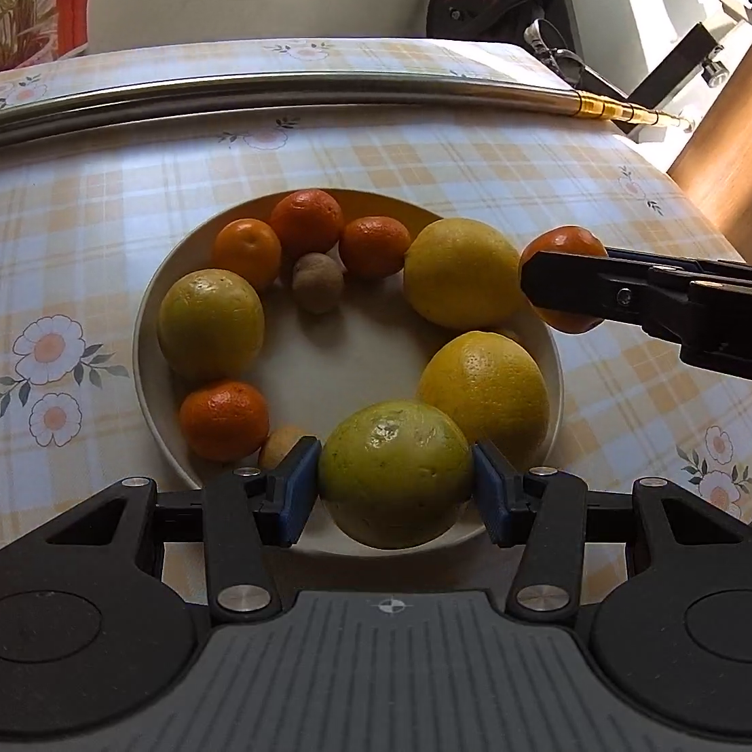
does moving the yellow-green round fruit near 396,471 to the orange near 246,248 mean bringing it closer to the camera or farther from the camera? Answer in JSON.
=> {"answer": "farther"}
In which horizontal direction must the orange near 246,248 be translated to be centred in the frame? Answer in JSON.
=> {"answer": "right"}
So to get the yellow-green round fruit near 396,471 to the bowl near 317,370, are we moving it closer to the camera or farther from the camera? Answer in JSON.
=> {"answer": "farther"}
